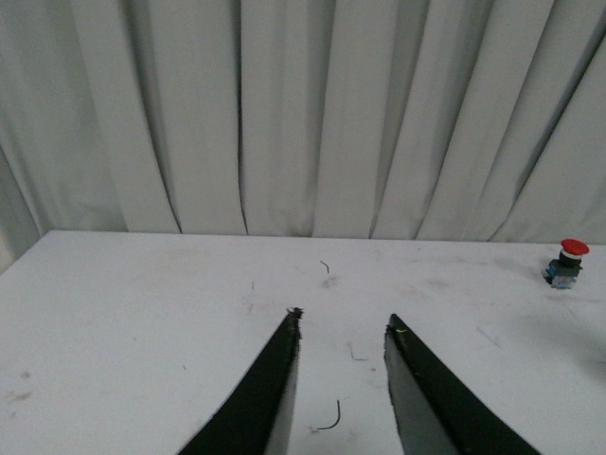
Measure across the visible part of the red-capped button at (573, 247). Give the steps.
Actual size ≈ 3.7 cm
Opposite edges: (562, 247), (587, 247)
Apparent size = 587 − 562 = 25 px
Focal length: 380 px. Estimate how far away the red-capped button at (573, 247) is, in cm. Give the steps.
Distance from the camera = focal length × actual size / apparent size = 380 × 3.7 / 25 = 56.2 cm
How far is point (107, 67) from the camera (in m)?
0.506
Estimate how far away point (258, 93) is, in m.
0.534
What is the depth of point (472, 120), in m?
0.540
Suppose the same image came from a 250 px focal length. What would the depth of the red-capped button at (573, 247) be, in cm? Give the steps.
Distance from the camera = focal length × actual size / apparent size = 250 × 3.7 / 25 = 37.0 cm
